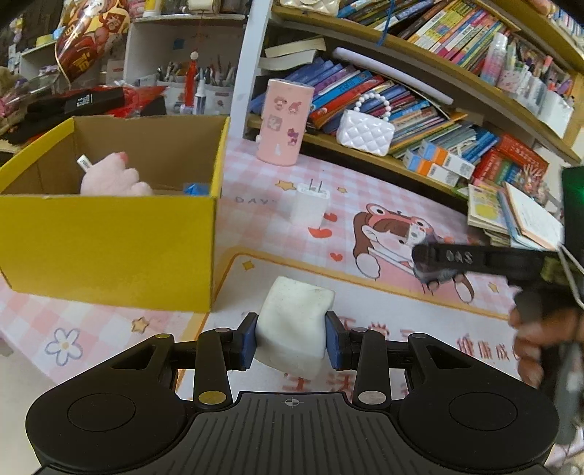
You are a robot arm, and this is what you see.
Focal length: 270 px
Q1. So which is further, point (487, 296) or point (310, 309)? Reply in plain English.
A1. Point (487, 296) is further away.

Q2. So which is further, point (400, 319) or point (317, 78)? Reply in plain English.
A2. Point (317, 78) is further away.

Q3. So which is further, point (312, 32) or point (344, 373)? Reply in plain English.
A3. Point (312, 32) is further away.

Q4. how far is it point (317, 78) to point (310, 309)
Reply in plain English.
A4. It comes to 61.6 centimetres.

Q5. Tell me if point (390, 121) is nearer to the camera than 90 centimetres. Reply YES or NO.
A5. YES

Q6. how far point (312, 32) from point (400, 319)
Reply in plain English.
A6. It's about 66.9 centimetres.

